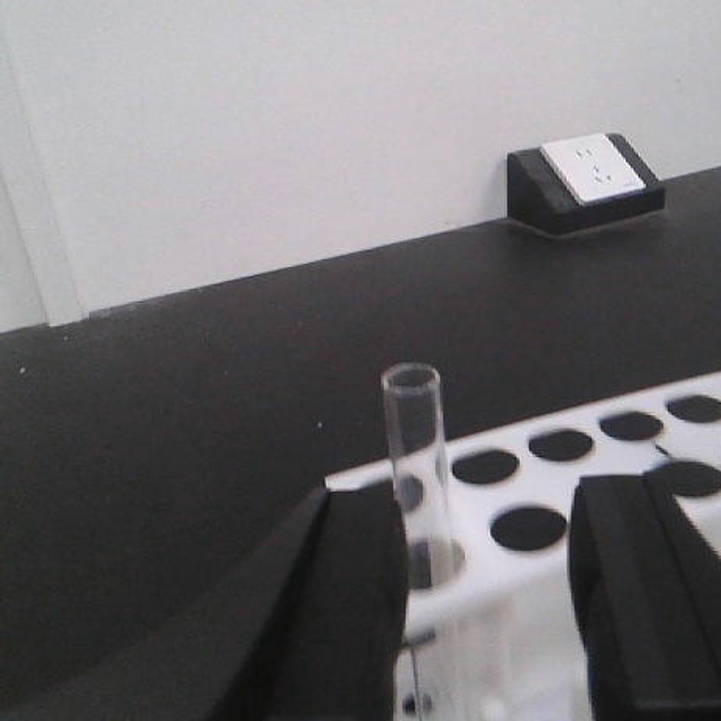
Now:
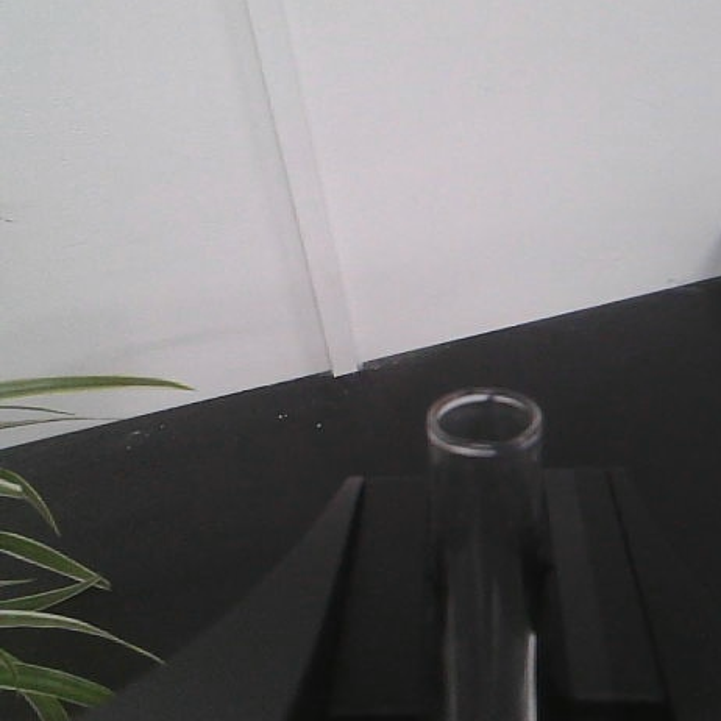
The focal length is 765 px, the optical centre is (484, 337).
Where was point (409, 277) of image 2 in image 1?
[143, 205]
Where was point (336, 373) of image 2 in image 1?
[53, 323]
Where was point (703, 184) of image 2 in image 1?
[469, 116]
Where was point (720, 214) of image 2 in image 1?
[491, 151]
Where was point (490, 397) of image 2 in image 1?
moved
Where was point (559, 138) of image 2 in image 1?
[309, 49]
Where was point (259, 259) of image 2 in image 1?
out of view
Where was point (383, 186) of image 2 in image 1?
[98, 89]
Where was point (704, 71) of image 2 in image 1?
out of view
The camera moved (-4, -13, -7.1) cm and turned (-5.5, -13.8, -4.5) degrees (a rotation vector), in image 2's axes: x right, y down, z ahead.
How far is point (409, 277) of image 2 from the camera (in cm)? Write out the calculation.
Match in image 1: (143, 205)
Lens distortion: small
Without the rotation = (143, 205) rotated by (5.5, 13.8, 4.5) degrees = (354, 122)
Shift in y = 122 - 277 = -155 px
Pixels from centre = 122 - 337 = -215 px
Depth = (focal length · move down - pixels from centre · move ahead) / shift = (765 · (-13) - (-215) · (-7.1)) / (-155) = (-9945 - 1526.5) / (-155) = -11471.5 / (-155) = 74.0 cm
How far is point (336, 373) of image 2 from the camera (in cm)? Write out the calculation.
Match in image 1: (53, 323)
Lens distortion: small
Without the rotation = (53, 323) rotated by (5.5, 13.8, 4.5) degrees = (273, 230)
Shift in y = 230 - 373 = -143 px
Pixels from centre = 230 - 337 = -107 px
Depth = (focal length · move down - pixels from centre · move ahead) / shift = (765 · (-13) - (-107) · (-7.1)) / (-143) = (-9945 - 759.7) / (-143) = -10704.7 / (-143) = 74.9 cm
